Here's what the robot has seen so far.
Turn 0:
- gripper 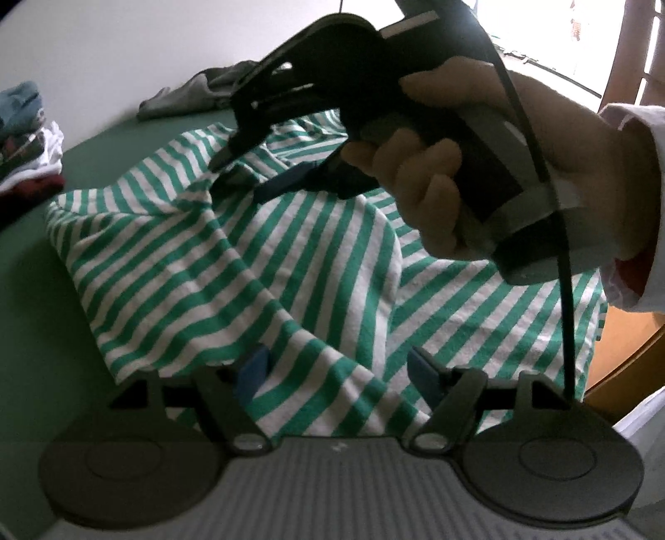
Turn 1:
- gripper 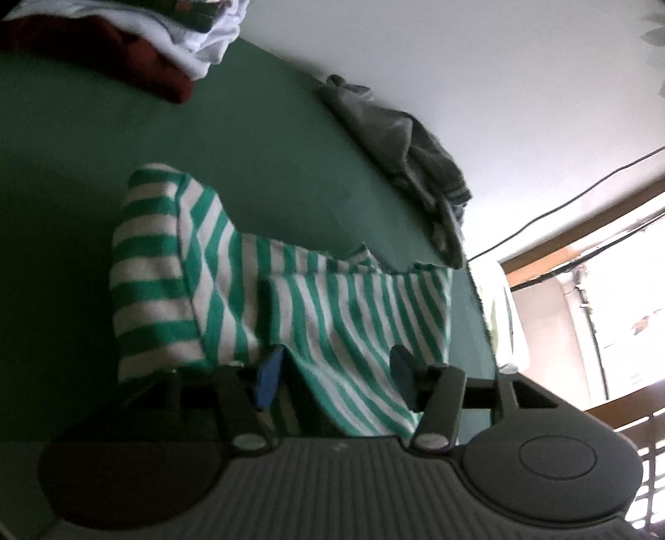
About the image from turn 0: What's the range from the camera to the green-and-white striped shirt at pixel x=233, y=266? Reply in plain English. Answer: It's roughly 0.190 metres from the lens.
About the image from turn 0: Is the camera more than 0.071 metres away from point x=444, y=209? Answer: yes
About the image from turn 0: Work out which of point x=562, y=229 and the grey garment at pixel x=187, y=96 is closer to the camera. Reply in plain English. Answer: Point x=562, y=229, I think.
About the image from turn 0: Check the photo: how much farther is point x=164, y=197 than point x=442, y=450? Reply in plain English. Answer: Around 0.178 metres deeper.
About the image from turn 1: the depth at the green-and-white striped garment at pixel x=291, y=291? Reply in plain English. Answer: Roughly 0.188 metres.
